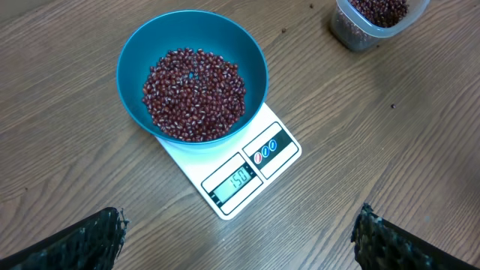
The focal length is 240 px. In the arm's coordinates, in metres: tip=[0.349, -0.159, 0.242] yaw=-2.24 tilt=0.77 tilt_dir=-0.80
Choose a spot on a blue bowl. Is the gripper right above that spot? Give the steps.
Blue bowl: at (196, 29)
Spot straight below the gripper: (216, 216)
Gap right in the image ≈ -0.038 m
Gap up in the image ≈ 0.227 m
Image right, in the arm's axes = (cos(yaw), sin(yaw)) = (cos(-2.24), sin(-2.24)) = (-0.620, -0.784)
Image up, in the arm's axes = (-sin(yaw), cos(yaw)) = (0.784, -0.620)
Move = gap right × image right + gap up × image up = -0.038 × (-0.620, -0.784) + 0.227 × (0.784, -0.620) = (0.202, -0.111) m
New position = tip + move = (0.349, -0.159) + (0.202, -0.111) = (0.551, -0.270) m
Length of the move = √(0.202² + (-0.111)²) = 0.230 m
Lined up (within 0.02 m)? 0.230 ≥ 0.02, so no
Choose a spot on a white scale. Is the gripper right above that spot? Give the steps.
White scale: at (232, 168)
Spot straight below the gripper: (216, 216)
Gap right in the image ≈ 0.019 m
Gap up in the image ≈ 0.062 m
Image right, in the arm's axes = (cos(yaw), sin(yaw)) = (cos(-2.24), sin(-2.24)) = (-0.620, -0.784)
Image up, in the arm's axes = (-sin(yaw), cos(yaw)) = (0.784, -0.620)
Move = gap right × image right + gap up × image up = 0.019 × (-0.620, -0.784) + 0.062 × (0.784, -0.620) = (0.037, -0.053) m
New position = tip + move = (0.349, -0.159) + (0.037, -0.053) = (0.386, -0.212) m
Length of the move = √(0.037² + (-0.053)²) = 0.065 m
Lined up (within 0.02 m)? 0.065 ≥ 0.02, so no
